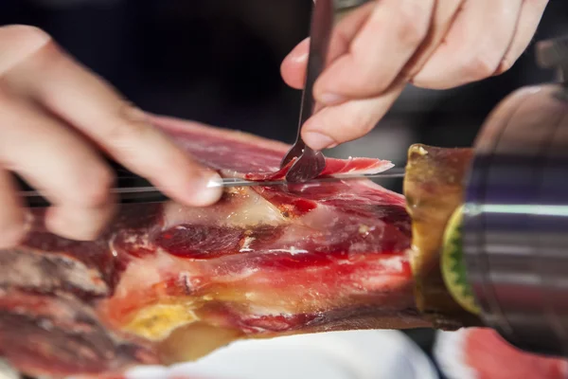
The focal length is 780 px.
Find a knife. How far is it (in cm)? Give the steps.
Location: (152, 194)
Opposite edges: (25, 197), (402, 174)
Size in pixels = sqrt((402 - 25)^2 + (197 - 174)^2) = 378 px
Actual size: about 16.5 cm
Distance = focal length * actual size / size in pixels = 780 * 16.5 / 378 = 34.0 cm
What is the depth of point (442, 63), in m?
0.351
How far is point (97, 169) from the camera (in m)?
0.329
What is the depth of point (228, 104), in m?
0.448
